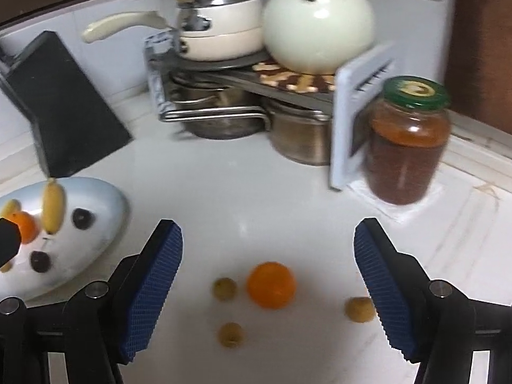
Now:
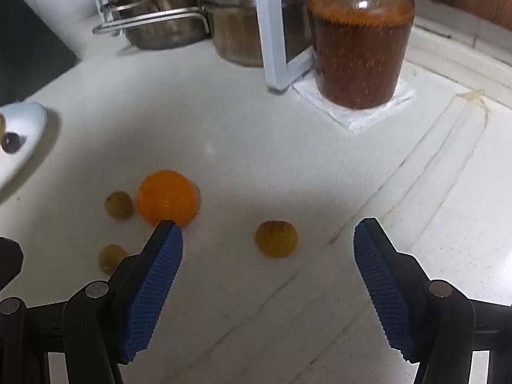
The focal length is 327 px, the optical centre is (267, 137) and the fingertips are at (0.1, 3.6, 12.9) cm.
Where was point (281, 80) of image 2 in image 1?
[343, 182]
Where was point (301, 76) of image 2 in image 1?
[353, 175]
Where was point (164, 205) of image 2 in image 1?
[276, 292]
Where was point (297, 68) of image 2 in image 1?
[353, 170]
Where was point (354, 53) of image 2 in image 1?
[406, 166]
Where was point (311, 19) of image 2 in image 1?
[370, 134]
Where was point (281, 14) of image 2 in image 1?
[350, 131]
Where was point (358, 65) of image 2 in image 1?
[407, 174]
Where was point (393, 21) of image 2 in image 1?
[436, 142]
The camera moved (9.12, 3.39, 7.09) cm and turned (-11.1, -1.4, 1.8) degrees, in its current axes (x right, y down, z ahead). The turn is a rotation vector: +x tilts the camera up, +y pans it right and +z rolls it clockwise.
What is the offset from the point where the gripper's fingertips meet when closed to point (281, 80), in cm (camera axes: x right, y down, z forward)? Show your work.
Same point in image 1: (343, 182)
Lens distortion: small
Without the rotation = (343, 182) rotated by (11.1, 1.4, -1.8) degrees = (351, 116)
Disparity in x = 351 - 281 = 70 px
Pixels from centre = 351 - 267 = 84 px
Depth = (focal length × move right - pixels from centre × move ahead) / disparity = (327 × 9.12 - 84 × 7.09) / 70 = (2982.24 - 595.56) / 70 = 2386.68 / 70 = 34.1 cm
Right of the camera = (x - centre x) × depth / focal length = (281 - 267) × 34.1 / 327 = 1.5 cm
Down from the camera = (y - centre y) × depth / focal length = (80 - 137) × 34.1 / 327 = -5.9 cm
From the fingertips = (right, down, depth) - fingertips = (1.5, -5.9, 34.1) - (0.1, 3.6, 12.9) = (1.4, -9.5, 21.2) cm
Between the fingers? no
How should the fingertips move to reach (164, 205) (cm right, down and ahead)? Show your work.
Same point in image 1: (276, 292)
Lens distortion: significant, but it mostly cancels in the depth
Without the rotation = (276, 292) rotated by (11.1, 1.4, -1.8) degrees = (287, 220)
Disparity in x = 287 - 164 = 123 px
Pixels from centre = 287 - 267 = 20 px
Depth = (focal length × move right - pixels from centre × move ahead) / disparity = (327 × 9.12 - 20 × 7.09) / 123 = (2982.24 - 141.8) / 123 = 2840.44 / 123 = 23.1 cm
Right of the camera ≈ -7.6 cm
Down from the camera ≈ 5.1 cm
From the fingertips = (right, down, depth) - fingertips = (-7.6, 5.1, 23.1) - (0.1, 3.6, 12.9) = (-7.7, 1.5, 10.2) cm
Between the fingers? no
